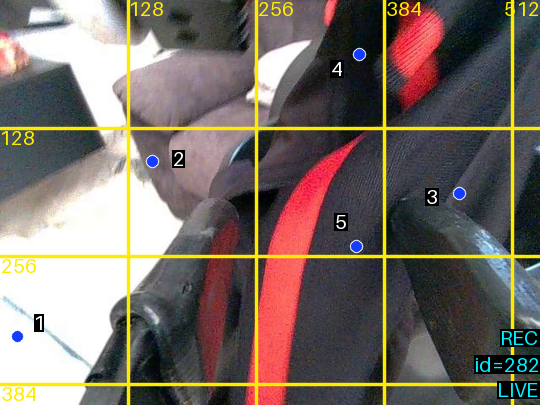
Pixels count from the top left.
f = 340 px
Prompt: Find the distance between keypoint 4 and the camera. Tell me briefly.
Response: About 10.4 centimetres from the camera.

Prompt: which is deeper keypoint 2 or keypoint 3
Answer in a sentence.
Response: Keypoint 2, it's more distant.

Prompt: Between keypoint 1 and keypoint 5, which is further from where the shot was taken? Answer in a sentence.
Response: I'd go with keypoint 1.

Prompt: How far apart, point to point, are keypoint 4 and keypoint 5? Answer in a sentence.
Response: They're about 5.9 centimetres apart.

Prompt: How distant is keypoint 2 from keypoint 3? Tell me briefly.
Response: Close to 98.2 centimetres.

